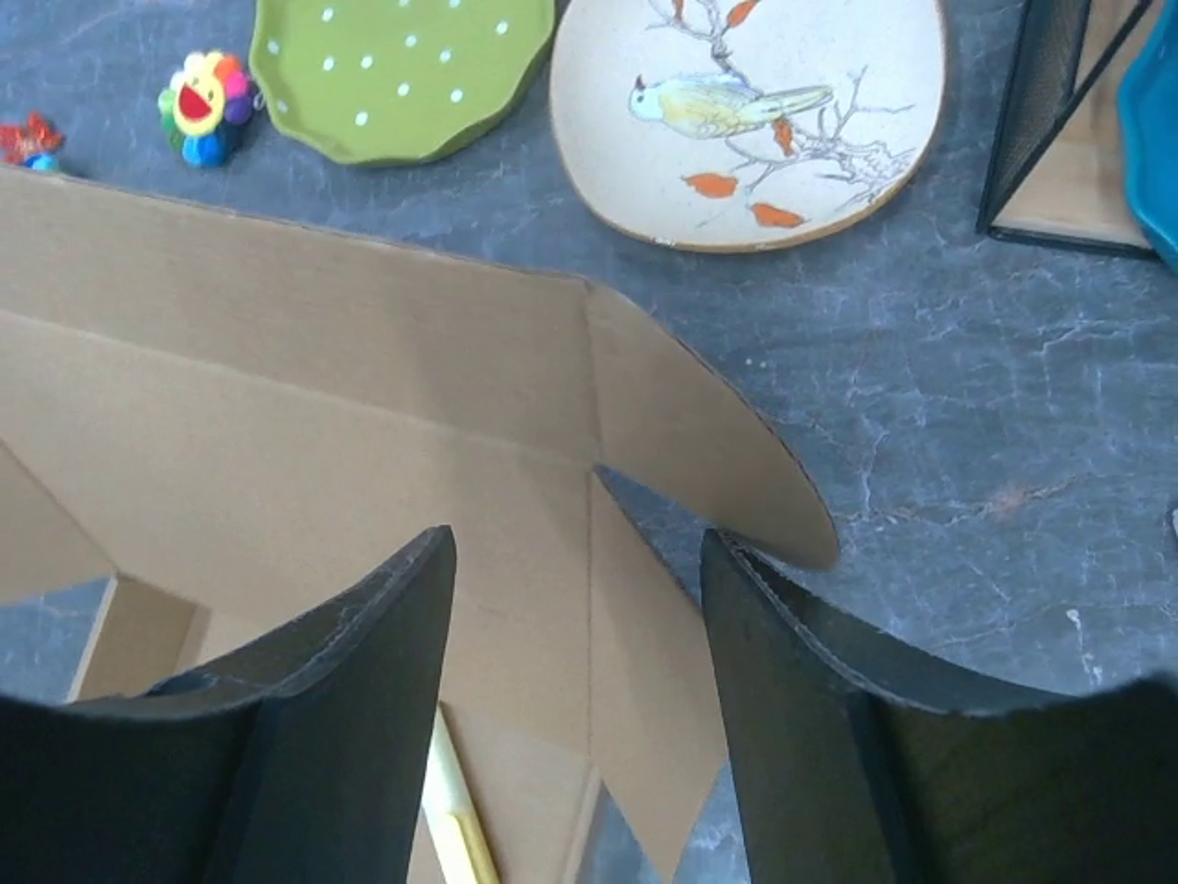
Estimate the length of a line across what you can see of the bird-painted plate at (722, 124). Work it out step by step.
Real size ≈ 18.7 cm
Edges: (554, 126), (935, 126)
Size in the image = 935 − 554 = 381 px
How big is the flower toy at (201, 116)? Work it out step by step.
Real size ≈ 6.9 cm
Edges: (177, 151), (239, 62)
Size in the image = √((239 − 177)² + (151 − 62)²) = 108 px
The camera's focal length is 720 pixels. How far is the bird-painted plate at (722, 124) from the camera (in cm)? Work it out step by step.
Distance = focal length × real size ÷ size in the image = 720 × 18.7 ÷ 381 = 35.3 cm
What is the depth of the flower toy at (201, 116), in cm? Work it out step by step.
Distance = focal length × real size ÷ size in the image = 720 × 6.9 ÷ 108 = 46.0 cm
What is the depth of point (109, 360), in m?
0.201
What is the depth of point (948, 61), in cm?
36.4
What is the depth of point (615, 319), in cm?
12.4
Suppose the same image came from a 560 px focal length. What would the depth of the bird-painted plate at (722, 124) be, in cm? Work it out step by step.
Distance = focal length × real size ÷ size in the image = 560 × 18.7 ÷ 381 = 27.5 cm
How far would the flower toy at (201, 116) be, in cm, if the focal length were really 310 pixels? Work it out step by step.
Distance = focal length × real size ÷ size in the image = 310 × 6.9 ÷ 108 = 19.8 cm
